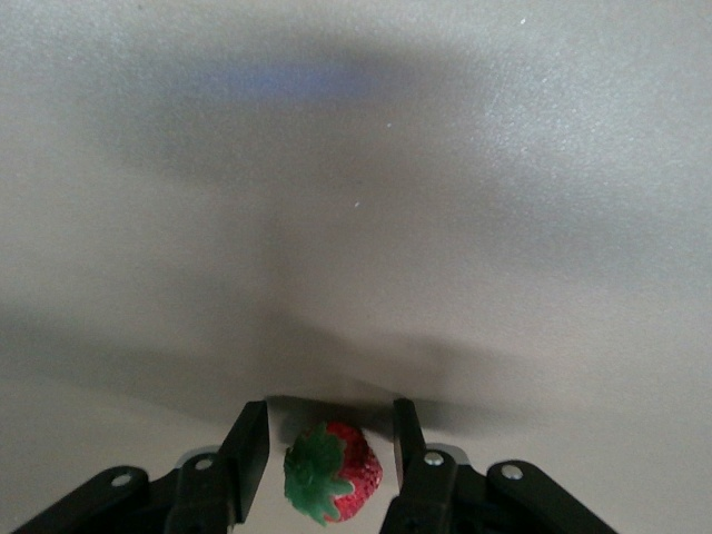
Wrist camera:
What's the range from the camera to the plain worktop seen at (367, 200)? Report lengths in centimeters. Return JSON.
Answer:
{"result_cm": 13.0}
Length of the straight line joining the plain worktop seen at (367, 200) and the single strawberry seen at (334, 472)? Report lengths in centimeters. Return JSON.
Answer:
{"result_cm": 8.7}
Tell me how far into the scene the single strawberry seen at (334, 472) sits, measured from the camera. Report lengths in centimeters. Return JSON.
Answer:
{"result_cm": 13.8}
Figure out whether the surface at (155, 475) or the surface at (587, 178) is nearer the camera. Return JSON.
Answer:
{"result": "surface at (587, 178)"}
What's the camera's distance to the surface at (167, 186)? Report lengths in centimeters. Return JSON.
Answer:
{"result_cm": 13.4}
Checking: how far is the surface at (5, 206) from my camera right now? Report lengths in centimeters. Return JSON.
Answer:
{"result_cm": 14.2}
